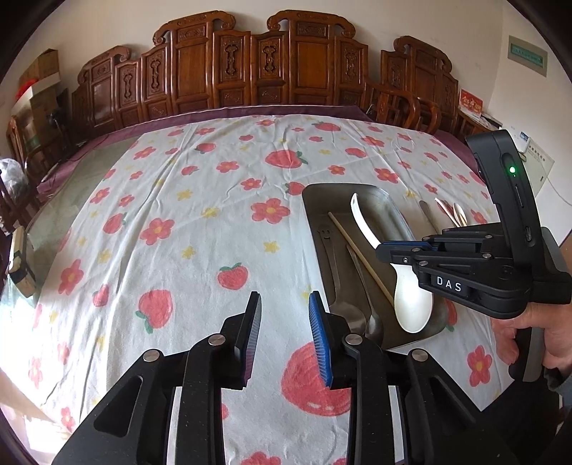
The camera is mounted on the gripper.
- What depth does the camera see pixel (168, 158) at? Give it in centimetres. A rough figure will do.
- about 42 centimetres
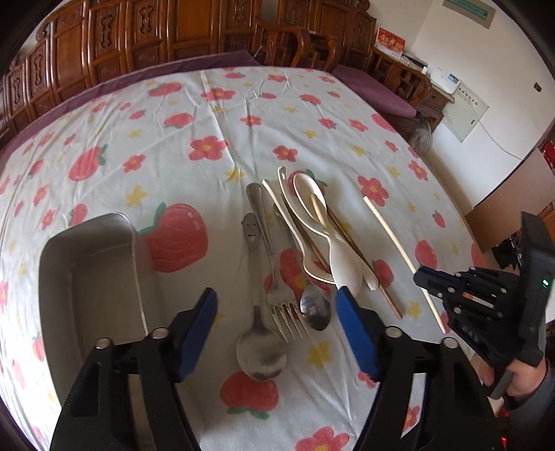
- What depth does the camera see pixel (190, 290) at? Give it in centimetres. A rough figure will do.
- about 18 centimetres
